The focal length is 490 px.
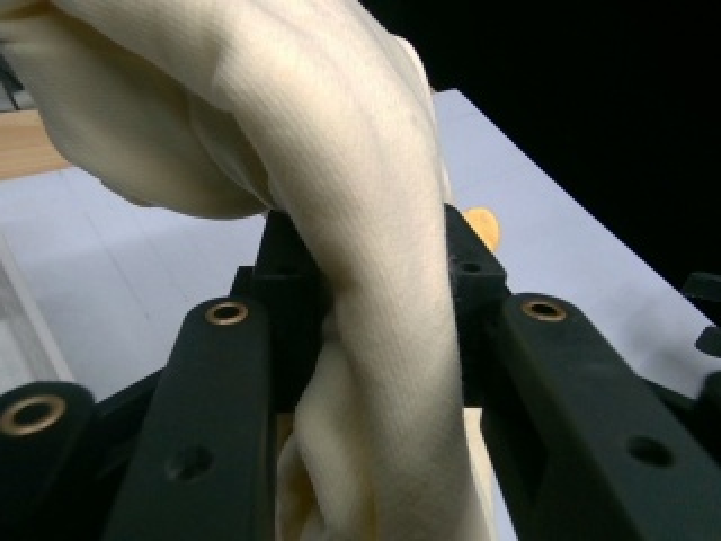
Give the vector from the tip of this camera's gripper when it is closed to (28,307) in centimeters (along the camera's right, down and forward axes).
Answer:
(-15.2, 2.2, 10.9)

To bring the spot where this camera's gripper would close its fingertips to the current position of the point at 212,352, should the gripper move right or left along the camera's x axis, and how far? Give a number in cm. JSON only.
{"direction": "left", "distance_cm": 2.0}

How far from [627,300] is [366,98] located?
1.769 ft

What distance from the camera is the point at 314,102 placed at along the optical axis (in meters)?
0.07

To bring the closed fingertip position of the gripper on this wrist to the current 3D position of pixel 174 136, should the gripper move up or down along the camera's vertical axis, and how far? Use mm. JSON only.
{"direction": "up", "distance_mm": 24}

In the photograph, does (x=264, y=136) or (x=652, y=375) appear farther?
(x=652, y=375)

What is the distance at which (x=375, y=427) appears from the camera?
0.256ft

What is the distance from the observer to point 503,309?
0.264ft

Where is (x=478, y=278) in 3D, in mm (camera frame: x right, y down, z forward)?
(20, 1, 87)

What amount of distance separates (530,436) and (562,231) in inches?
21.37

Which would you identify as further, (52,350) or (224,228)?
(224,228)

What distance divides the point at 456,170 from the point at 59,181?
400mm

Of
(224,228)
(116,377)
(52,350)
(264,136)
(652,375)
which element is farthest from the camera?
(652,375)

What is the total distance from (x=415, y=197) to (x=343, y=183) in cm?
1.4

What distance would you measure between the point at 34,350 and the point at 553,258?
477mm

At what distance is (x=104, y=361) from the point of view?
294 mm

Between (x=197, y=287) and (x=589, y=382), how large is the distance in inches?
12.77

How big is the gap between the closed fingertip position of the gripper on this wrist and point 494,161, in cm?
54.2

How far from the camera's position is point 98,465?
0.195 ft

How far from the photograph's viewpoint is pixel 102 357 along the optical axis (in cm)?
29.6

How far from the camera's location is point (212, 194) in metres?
0.11

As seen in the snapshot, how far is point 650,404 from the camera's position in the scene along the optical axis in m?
0.06

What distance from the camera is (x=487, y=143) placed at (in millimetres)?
626

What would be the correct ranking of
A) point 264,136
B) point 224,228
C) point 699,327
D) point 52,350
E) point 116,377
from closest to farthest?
1. point 264,136
2. point 52,350
3. point 116,377
4. point 224,228
5. point 699,327

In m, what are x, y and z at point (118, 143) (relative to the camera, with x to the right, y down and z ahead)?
(-0.051, -0.027, 0.100)

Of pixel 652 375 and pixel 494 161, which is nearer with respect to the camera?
pixel 652 375

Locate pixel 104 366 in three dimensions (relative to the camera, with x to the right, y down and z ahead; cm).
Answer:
(-15.8, 5.9, 29.3)
